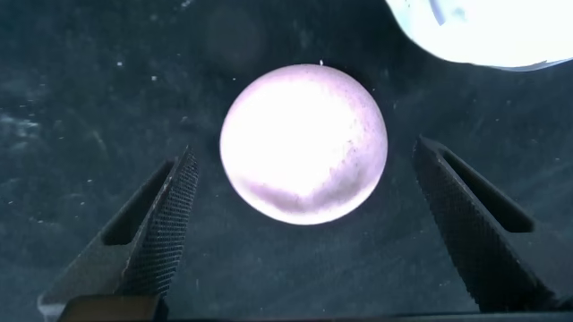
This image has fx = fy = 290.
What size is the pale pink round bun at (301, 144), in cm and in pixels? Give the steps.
Actual size ≈ 6.4 cm
Endpoints: (220, 144), (387, 144)
Size in pixels = 387 - 220 = 167 px
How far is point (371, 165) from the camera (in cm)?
10.7
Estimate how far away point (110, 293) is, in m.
0.06
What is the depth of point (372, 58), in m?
0.13
